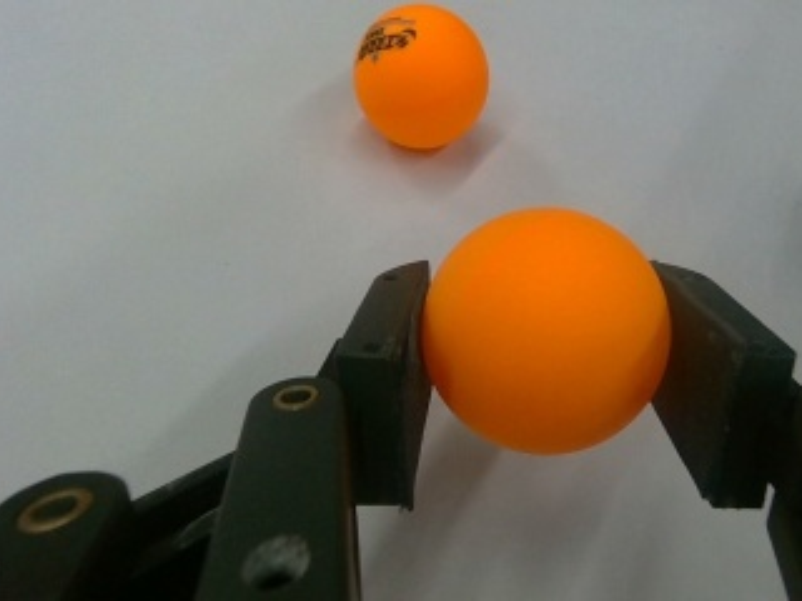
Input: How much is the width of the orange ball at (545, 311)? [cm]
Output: 4.0 cm.
